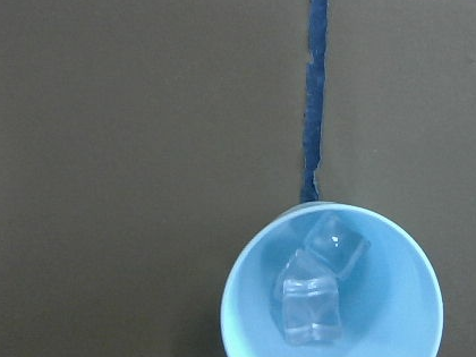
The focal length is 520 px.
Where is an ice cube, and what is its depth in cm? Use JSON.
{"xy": [333, 243], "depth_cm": 25.3}
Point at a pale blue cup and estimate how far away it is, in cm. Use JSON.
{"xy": [391, 305], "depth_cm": 22.2}
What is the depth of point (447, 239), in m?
0.264
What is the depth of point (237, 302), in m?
0.203
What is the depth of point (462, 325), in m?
0.263
